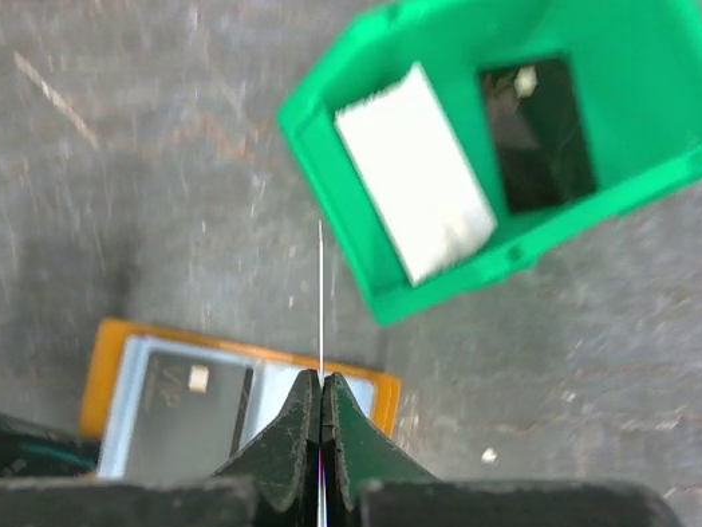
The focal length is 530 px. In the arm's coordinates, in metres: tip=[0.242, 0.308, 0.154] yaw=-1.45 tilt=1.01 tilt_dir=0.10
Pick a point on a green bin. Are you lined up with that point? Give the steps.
Green bin: at (662, 97)
Going straight down, the gripper lands at: (317, 386)
Offset right in the image ≈ 0.169 m
Offset up in the image ≈ 0.137 m
Image right, in the arm's axes = (cos(yaw), sin(yaw)) = (cos(-1.45), sin(-1.45)) = (0.121, -0.993)
Image up, in the arm's axes = (-sin(yaw), cos(yaw)) = (0.993, 0.121)
Move = offset right · image right + offset up · image up = 0.169 · (0.121, -0.993) + 0.137 · (0.993, 0.121) = (0.156, -0.151) m
Target = tip + move = (0.242, 0.308) + (0.156, -0.151) = (0.398, 0.157) m
Length of the move = √(0.156² + (-0.151)²) = 0.217 m
Lined up (within 0.02 m)? 0.217 ≥ 0.02, so no
